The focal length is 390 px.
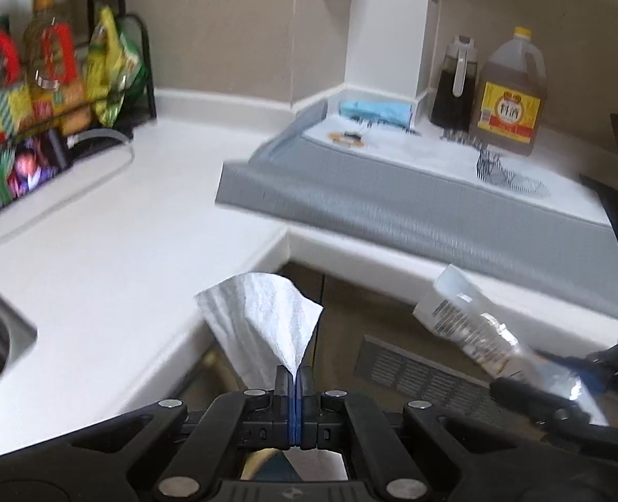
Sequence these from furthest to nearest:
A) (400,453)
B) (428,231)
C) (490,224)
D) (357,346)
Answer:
(357,346)
(490,224)
(428,231)
(400,453)

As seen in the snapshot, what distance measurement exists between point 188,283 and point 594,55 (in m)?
0.874

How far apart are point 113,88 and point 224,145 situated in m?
0.233

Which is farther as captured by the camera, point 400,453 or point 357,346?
point 357,346

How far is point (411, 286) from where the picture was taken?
37.1 cm

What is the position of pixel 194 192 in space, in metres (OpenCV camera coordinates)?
(-0.140, -0.073, 0.461)

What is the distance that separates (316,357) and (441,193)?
282mm

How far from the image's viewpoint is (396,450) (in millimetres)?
69

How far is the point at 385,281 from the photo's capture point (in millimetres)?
382

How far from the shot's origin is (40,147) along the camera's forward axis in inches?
18.26

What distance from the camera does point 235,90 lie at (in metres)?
0.602

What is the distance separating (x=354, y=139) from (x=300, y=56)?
0.158 m

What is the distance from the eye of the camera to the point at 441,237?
1.201ft

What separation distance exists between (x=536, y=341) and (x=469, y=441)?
12.67 inches

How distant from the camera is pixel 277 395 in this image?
113 mm

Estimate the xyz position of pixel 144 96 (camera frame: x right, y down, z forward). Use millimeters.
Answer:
(-304, -295, 643)

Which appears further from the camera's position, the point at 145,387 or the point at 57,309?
the point at 57,309

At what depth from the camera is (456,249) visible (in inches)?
14.20

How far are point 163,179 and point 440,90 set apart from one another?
564mm

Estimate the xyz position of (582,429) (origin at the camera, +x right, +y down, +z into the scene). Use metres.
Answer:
(0.121, 0.075, 0.126)

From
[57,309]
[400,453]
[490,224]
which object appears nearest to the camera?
[400,453]

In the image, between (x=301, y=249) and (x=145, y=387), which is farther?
(x=301, y=249)

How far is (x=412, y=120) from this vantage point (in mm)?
711
